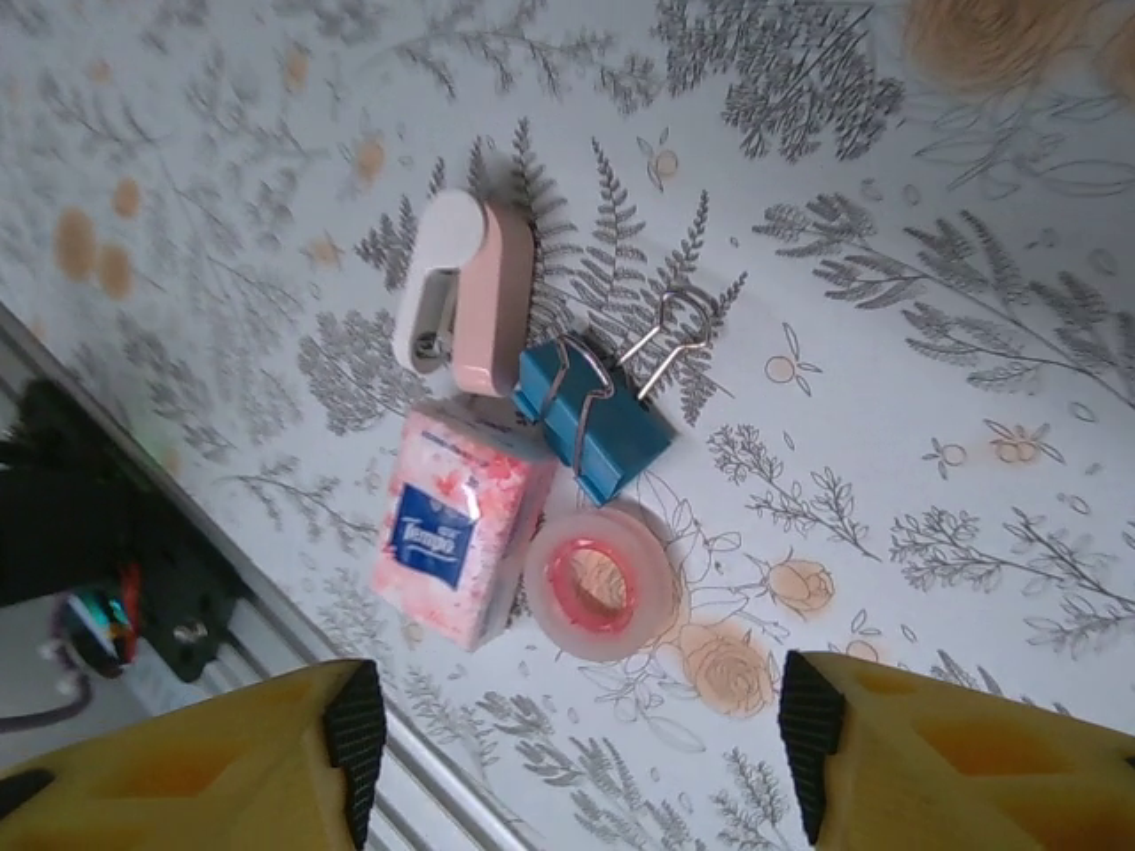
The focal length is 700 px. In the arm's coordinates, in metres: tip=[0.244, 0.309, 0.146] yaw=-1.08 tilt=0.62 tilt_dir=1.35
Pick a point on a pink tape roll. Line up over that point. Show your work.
Pink tape roll: at (603, 582)
Where the gripper would land: (785, 520)
Offset right in the image ≈ -0.062 m
Offset up in the image ≈ -0.026 m
Image right, in the arm's axes = (cos(yaw), sin(yaw)) = (cos(-1.08), sin(-1.08)) = (0.471, -0.882)
Image up, in the arm's axes = (-sin(yaw), cos(yaw)) = (0.882, 0.471)
Move = offset right · image right + offset up · image up = -0.062 · (0.471, -0.882) + (-0.026) · (0.882, 0.471) = (-0.052, 0.042) m
Target = tip + move = (0.244, 0.309) + (-0.052, 0.042) = (0.192, 0.351) m
Distance to move = √((-0.052)² + 0.042²) = 0.067 m
Lined up before the move (within 0.02 m)? 0.067 ≥ 0.02, so no
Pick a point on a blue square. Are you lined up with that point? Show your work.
Blue square: at (453, 532)
Where the gripper would land: (785, 520)
Offset right in the image ≈ -0.104 m
Offset up in the image ≈ -0.007 m
Image right, in the arm's axes = (cos(yaw), sin(yaw)) = (cos(-1.08), sin(-1.08)) = (0.471, -0.882)
Image up, in the arm's axes = (-sin(yaw), cos(yaw)) = (0.882, 0.471)
Move = offset right · image right + offset up · image up = -0.104 · (0.471, -0.882) + (-0.007) · (0.882, 0.471) = (-0.055, 0.088) m
Target = tip + move = (0.244, 0.309) + (-0.055, 0.088) = (0.189, 0.397) m
Distance to move = √((-0.055)² + 0.088²) = 0.104 m
Lined up (within 0.02 m)? 0.104 ≥ 0.02, so no
